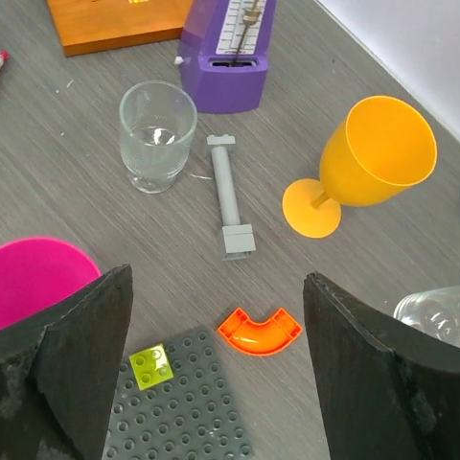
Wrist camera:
Q1. find the forward offset of the purple metronome from the fingertips along the tool axis
A rough figure will do.
A1. Close to 35 centimetres.

Q2. find the forward offset of the pink bowl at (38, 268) from the fingertips along the tool axis
A rough figure will do.
A2. Close to 8 centimetres.

Q3. Say whether the arm needs to shift left or right to align with the pink bowl.
A3. Left.

Q4. Is the pointing axis of your fingers within 4 centimetres of the purple metronome? Return a boolean.
A4. false

